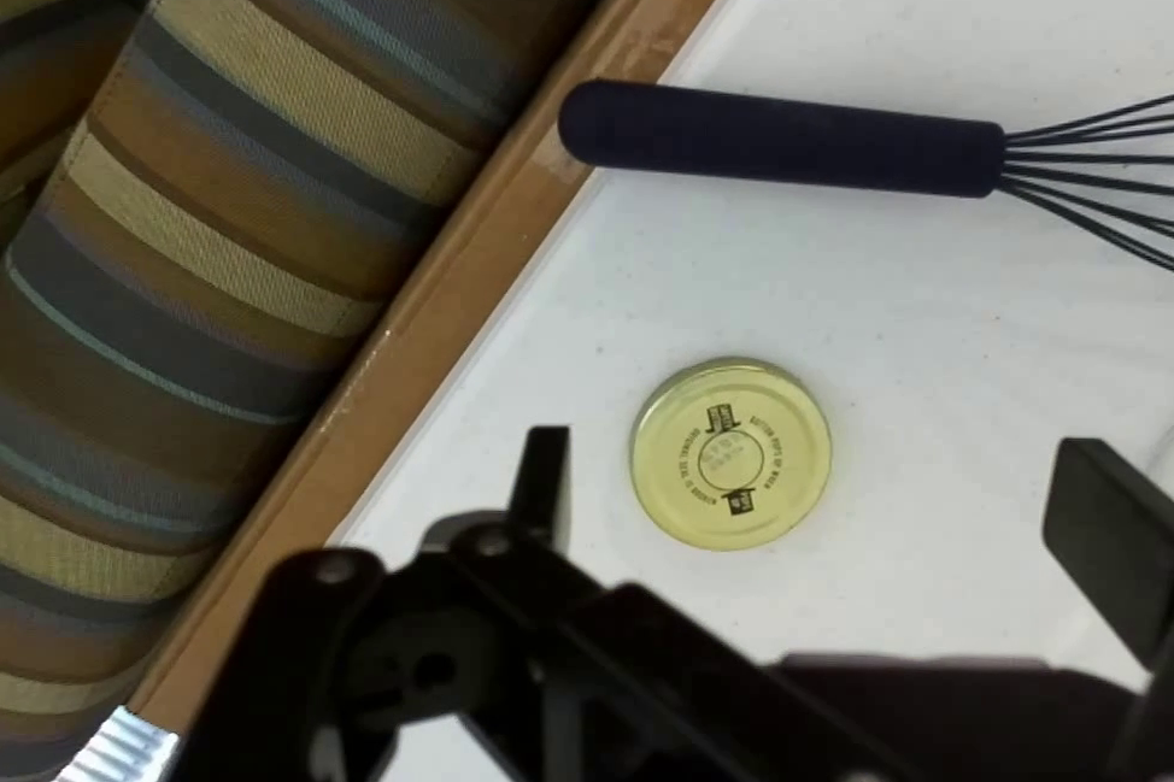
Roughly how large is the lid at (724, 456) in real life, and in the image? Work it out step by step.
Real size ≈ 6.5 cm
Endpoints: (639, 499), (819, 409)
Apparent size = √((819 − 639)² + (499 − 409)²) = 201 px
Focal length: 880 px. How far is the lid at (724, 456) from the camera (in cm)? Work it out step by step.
Distance from the camera = focal length × real size ÷ apparent size = 880 × 6.5 ÷ 201 = 28.5 cm
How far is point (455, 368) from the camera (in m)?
0.298
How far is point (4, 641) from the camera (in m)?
0.345
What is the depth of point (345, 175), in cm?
29.8
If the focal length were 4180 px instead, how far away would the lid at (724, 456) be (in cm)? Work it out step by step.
Distance from the camera = focal length × real size ÷ apparent size = 4180 × 6.5 ÷ 201 = 135.2 cm
